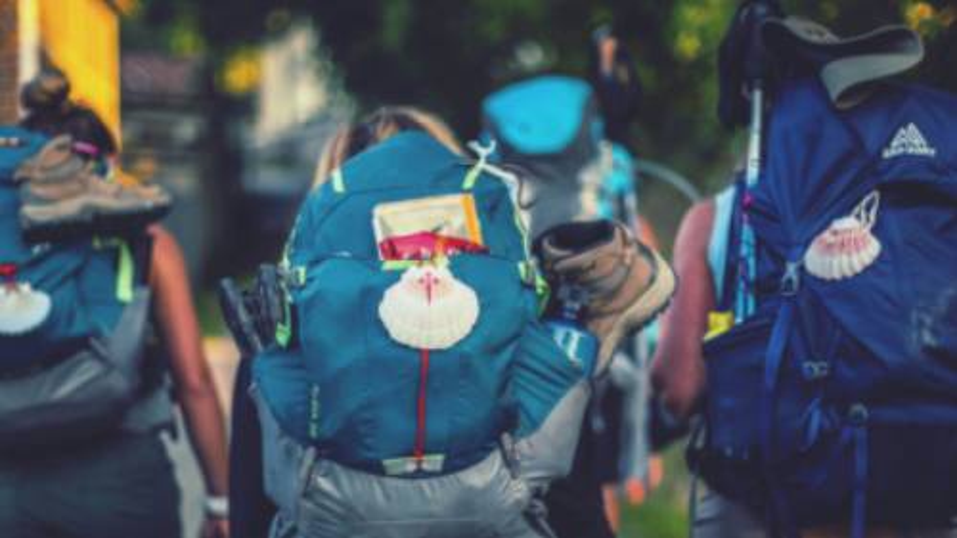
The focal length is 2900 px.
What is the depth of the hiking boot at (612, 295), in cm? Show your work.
Endpoints: (546, 230), (641, 326)
True span ~ 27.6 cm
Span in pixels = sqrt((641 - 546)**2 + (326 - 230)**2) = 135 px
Distance from the camera = focal length * true span / span in pixels = 2900 * 27.6 / 135 = 592.9 cm
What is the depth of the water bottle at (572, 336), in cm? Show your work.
Endpoints: (561, 288), (588, 375)
True span ~ 17.8 cm
Span in pixels = sqrt((588 - 561)**2 + (375 - 288)**2) = 91 px
Distance from the camera = focal length * true span / span in pixels = 2900 * 17.8 / 91 = 567.3 cm
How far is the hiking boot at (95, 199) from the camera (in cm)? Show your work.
Endpoints: (19, 198), (171, 198)
True span ~ 35.9 cm
Span in pixels = 171 - 19 = 152 px
Distance from the camera = focal length * true span / span in pixels = 2900 * 35.9 / 152 = 684.9 cm
